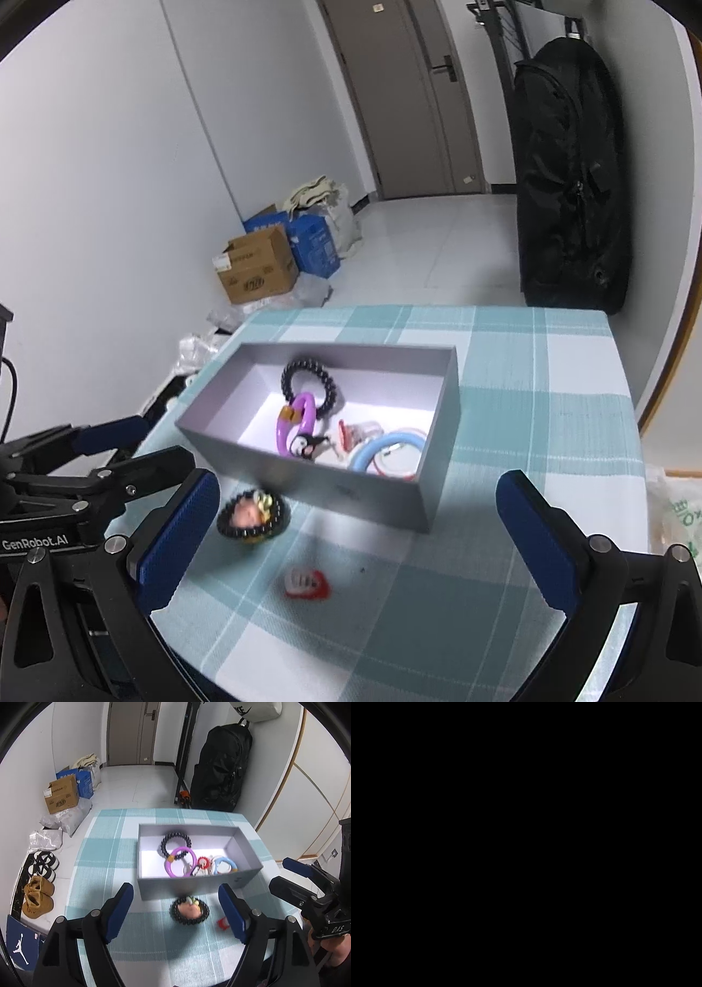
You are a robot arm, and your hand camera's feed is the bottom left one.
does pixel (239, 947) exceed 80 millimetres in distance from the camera Yes.
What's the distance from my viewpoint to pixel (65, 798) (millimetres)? 686 millimetres.
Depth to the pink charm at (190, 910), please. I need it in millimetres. 163 millimetres.
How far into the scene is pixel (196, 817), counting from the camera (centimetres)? 34.4 centimetres.
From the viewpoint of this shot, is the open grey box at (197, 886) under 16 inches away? Yes.
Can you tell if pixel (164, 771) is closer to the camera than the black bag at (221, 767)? No.
